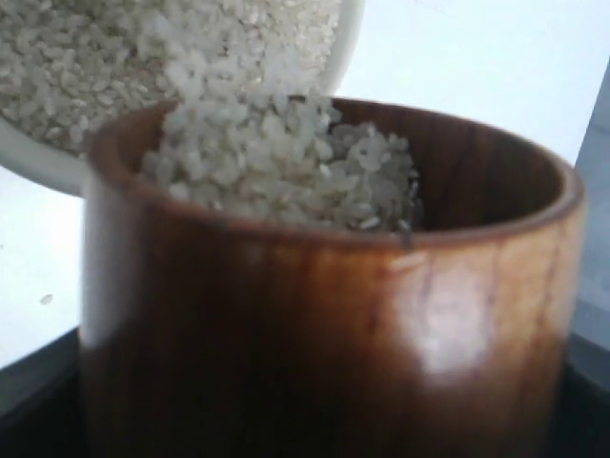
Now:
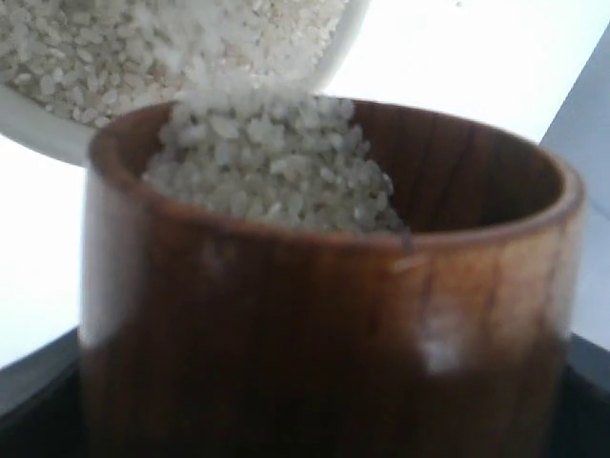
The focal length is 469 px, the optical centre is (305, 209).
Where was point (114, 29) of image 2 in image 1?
[126, 67]
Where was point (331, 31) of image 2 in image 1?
[333, 28]
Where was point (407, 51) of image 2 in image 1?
[425, 39]
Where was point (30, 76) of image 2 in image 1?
[59, 129]
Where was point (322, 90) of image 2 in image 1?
[338, 88]
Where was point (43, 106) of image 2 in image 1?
[77, 155]
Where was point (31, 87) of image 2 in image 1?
[63, 138]
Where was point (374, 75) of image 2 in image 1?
[396, 71]
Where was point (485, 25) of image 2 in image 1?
out of view
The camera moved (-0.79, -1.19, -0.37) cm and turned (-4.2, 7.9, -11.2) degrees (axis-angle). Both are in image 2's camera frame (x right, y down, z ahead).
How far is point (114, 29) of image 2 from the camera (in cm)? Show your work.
In image 1: (126, 67)
Lens distortion: small
With the camera's turn undone = (126, 67) rotated by (4.2, -7.9, 11.2) degrees = (79, -24)
Parallax in y = -24 - 29 = -53 px
Pixels from centre = -24 - 209 = -233 px
Depth = (focal length * move down - pixels from centre * move ahead) / parallax = (469 * (-1.19) - (-233) * (-0.37)) / (-53) = (-558.11 - 86.21) / (-53) = -644.32 / (-53) = 12.2 cm
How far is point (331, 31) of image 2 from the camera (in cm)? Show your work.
In image 1: (333, 28)
Lens distortion: small
With the camera's turn undone = (333, 28) rotated by (4.2, -7.9, 11.2) degrees = (308, -9)
Parallax in y = -9 - 31 = -40 px
Pixels from centre = -9 - 209 = -218 px
Depth = (focal length * move down - pixels from centre * move ahead) / parallax = (469 * (-1.19) - (-218) * (-0.37)) / (-40) = (-558.11 - 80.66) / (-40) = -638.77 / (-40) = 16.0 cm
